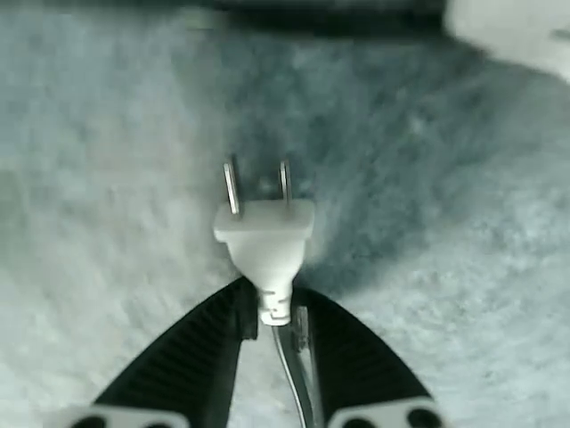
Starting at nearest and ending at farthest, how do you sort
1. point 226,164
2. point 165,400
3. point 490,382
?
point 165,400
point 226,164
point 490,382

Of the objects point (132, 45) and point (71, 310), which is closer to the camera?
point (132, 45)

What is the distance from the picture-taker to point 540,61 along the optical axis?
8.6 centimetres

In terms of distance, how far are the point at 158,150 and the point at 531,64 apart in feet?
0.289

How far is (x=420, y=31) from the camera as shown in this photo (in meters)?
0.086

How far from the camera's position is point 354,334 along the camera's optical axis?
9.9 centimetres

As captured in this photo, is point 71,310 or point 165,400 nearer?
point 165,400

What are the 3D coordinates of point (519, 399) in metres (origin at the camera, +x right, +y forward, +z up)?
(0.072, 0.128, -0.059)

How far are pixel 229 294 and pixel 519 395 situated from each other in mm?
98

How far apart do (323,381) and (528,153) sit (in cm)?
7.1

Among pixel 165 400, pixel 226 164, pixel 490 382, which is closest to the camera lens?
pixel 165 400

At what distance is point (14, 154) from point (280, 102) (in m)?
0.071

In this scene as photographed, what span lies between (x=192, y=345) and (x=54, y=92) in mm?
69

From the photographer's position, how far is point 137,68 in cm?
9.3

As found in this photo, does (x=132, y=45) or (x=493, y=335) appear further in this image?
(x=493, y=335)

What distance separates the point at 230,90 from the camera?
3.71 inches

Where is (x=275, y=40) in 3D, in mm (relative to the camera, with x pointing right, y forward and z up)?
(-4, 89, 38)

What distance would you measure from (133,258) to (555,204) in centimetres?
11.3

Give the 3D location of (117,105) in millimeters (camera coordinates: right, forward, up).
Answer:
(-43, 98, 26)

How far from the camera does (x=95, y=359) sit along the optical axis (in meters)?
0.135

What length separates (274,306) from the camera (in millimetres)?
110

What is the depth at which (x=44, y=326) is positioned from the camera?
0.130m

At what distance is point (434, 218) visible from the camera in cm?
10.4
